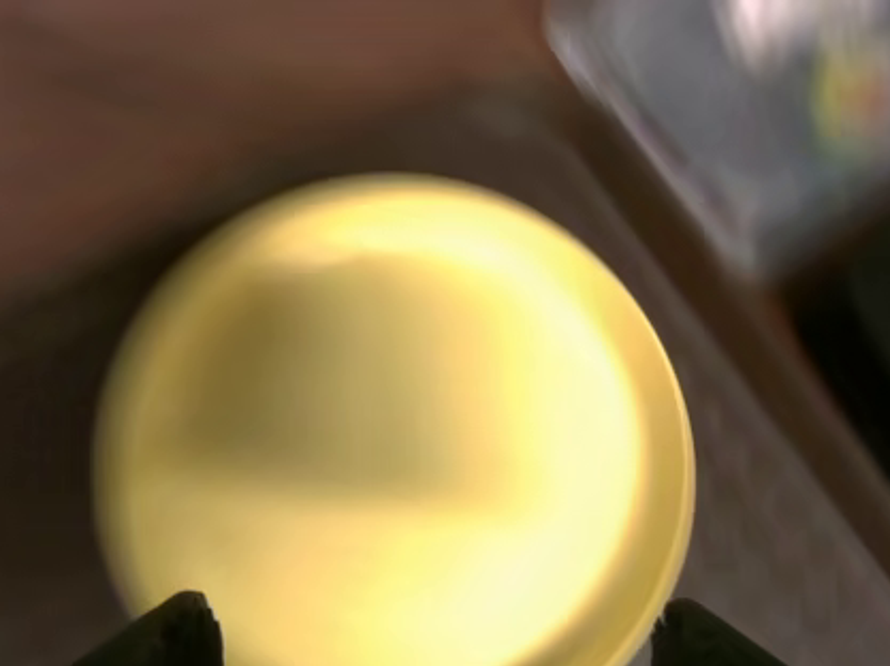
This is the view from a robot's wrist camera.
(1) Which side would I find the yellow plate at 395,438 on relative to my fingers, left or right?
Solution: Left, as far as I can tell.
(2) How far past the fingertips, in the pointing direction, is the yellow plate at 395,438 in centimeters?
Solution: The yellow plate at 395,438 is 13.8cm ahead.
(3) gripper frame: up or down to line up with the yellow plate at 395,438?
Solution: Go down.
